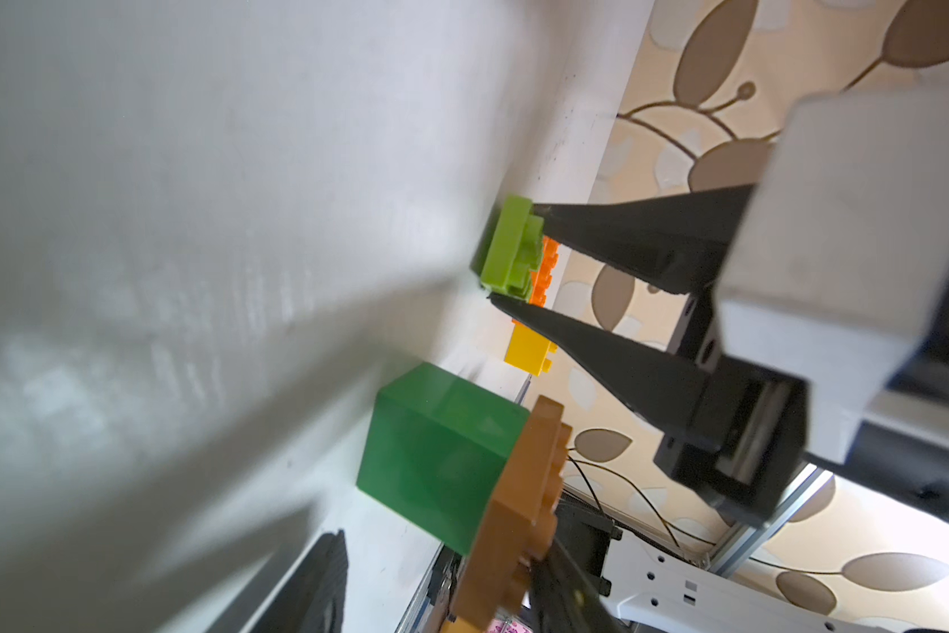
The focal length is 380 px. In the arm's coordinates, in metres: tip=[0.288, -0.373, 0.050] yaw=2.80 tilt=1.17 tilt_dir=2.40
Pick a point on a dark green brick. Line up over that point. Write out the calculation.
Dark green brick: pixel (439, 454)
Where the gripper would land: (337, 497)
Error right in the picture ≈ 0.018 m
Error up in the picture ≈ 0.010 m
Picture right, in the arm's axes = (cos(yaw), sin(yaw)) = (cos(2.80), sin(2.80)) = (-0.942, 0.335)
Picture up, in the arm's axes = (-sin(yaw), cos(yaw)) = (-0.335, -0.942)
Move = error right * picture right + error up * picture up = 0.018 * (-0.942, 0.335) + 0.010 * (-0.335, -0.942) = (-0.020, -0.003) m
Target = tip + move = (0.288, -0.373) + (-0.020, -0.003) = (0.268, -0.376) m
Length of the move = sqrt((-0.020)^2 + (-0.003)^2) = 0.02022 m
Lined up already (within 0.02 m)? 0.02022 >= 0.02, so no
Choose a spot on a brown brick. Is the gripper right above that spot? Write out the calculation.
Brown brick: pixel (515, 517)
Where the gripper would land: (337, 497)
Error right in the picture ≈ 0.005 m
Error up in the picture ≈ 0.028 m (as if seen from straight overhead; perspective puts the point's pixel below the landing spot)
Picture right, in the arm's axes = (cos(yaw), sin(yaw)) = (cos(2.80), sin(2.80)) = (-0.942, 0.335)
Picture up, in the arm's axes = (-sin(yaw), cos(yaw)) = (-0.335, -0.942)
Move = error right * picture right + error up * picture up = 0.005 * (-0.942, 0.335) + 0.028 * (-0.335, -0.942) = (-0.014, -0.025) m
Target = tip + move = (0.288, -0.373) + (-0.014, -0.025) = (0.274, -0.398) m
Length of the move = sqrt((-0.014)^2 + (-0.025)^2) = 0.029 m
Lined up (within 0.02 m)? 0.029 >= 0.02, so no
